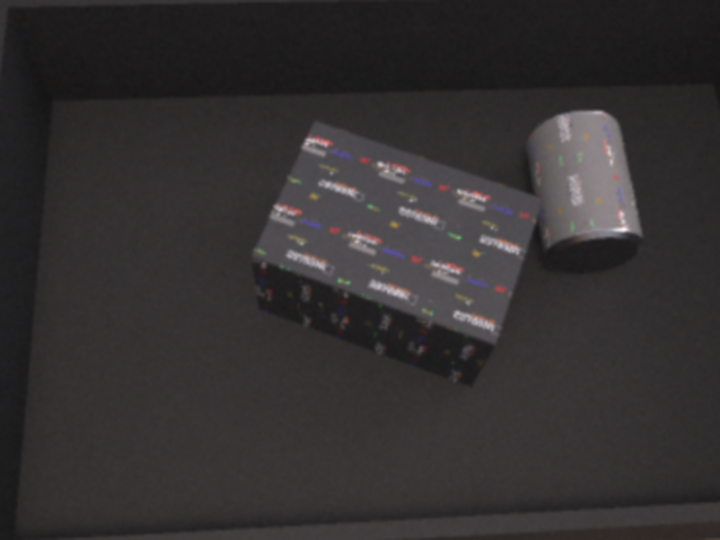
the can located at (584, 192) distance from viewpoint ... 64.7 centimeters.
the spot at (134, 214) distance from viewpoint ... 70.1 centimeters.
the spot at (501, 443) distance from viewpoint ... 64.0 centimeters.
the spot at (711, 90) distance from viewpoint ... 77.9 centimeters.
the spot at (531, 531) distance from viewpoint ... 50.1 centimeters.
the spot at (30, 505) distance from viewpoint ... 60.5 centimeters.
